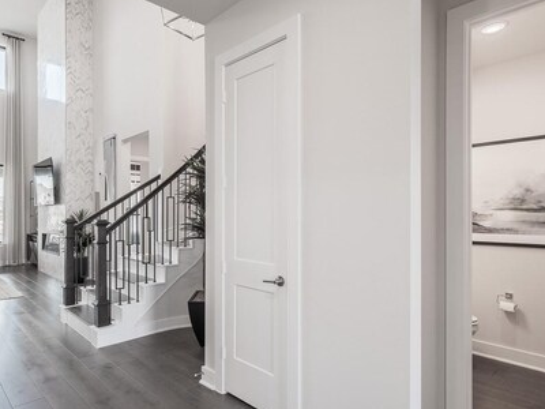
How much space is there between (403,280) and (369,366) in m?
0.47

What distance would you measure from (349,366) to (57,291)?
18.7 feet

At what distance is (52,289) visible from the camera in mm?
5971

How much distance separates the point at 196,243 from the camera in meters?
4.30

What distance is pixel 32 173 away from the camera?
364 inches

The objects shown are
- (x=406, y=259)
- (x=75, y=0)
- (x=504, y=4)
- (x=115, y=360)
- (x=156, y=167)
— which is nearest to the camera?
(x=406, y=259)

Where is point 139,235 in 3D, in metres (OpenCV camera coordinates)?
(-1.91, 0.44, 5.12)

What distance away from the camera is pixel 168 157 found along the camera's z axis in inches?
201

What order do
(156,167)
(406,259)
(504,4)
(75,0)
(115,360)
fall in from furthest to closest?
(75,0) → (156,167) → (115,360) → (504,4) → (406,259)

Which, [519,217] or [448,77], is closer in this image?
[448,77]

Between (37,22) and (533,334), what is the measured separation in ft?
36.6

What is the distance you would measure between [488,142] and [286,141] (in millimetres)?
2434

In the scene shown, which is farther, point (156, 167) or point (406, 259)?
point (156, 167)

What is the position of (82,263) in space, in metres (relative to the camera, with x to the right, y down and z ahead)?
(-3.23, 1.01, 6.03)

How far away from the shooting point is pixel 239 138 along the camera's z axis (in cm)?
248

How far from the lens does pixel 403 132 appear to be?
160cm

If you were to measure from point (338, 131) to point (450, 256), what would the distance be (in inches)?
39.3

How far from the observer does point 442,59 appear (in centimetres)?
213

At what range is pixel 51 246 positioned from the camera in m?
7.40

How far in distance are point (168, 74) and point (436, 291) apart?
4.68 meters

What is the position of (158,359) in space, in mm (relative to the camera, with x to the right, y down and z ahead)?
(-1026, 1397, 3181)

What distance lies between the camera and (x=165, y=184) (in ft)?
13.7

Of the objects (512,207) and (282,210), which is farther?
(512,207)
